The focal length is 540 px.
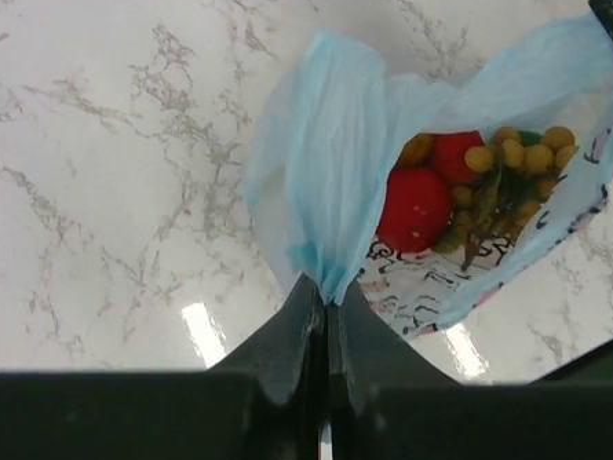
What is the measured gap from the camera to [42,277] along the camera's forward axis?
1.720 feet

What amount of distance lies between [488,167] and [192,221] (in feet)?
0.92

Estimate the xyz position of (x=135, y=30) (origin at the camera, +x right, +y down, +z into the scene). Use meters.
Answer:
(-0.171, -0.200, 0.540)

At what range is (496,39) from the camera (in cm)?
55.1

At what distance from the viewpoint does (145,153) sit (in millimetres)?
534

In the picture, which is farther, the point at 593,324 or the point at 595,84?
the point at 593,324

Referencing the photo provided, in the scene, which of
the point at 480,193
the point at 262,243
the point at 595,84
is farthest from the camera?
the point at 262,243

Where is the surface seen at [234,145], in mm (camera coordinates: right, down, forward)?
(-70, -84, 537)

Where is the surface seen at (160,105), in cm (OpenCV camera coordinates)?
(-14.4, -12.4, 53.7)

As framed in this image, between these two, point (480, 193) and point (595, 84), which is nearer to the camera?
point (595, 84)

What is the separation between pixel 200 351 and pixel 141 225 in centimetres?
13.4

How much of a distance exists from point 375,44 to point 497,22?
135mm

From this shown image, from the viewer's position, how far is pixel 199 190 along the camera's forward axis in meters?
0.53

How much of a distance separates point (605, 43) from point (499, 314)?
310 mm

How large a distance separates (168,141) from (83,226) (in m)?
0.12

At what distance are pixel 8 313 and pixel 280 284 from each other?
258mm

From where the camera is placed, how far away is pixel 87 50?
0.54 metres

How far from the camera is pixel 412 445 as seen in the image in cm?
3.2

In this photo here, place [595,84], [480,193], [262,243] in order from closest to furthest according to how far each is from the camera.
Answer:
[595,84]
[480,193]
[262,243]

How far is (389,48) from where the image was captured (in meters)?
0.55

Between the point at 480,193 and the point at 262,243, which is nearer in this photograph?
the point at 480,193

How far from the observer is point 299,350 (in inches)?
3.48

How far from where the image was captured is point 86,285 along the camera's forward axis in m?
0.53
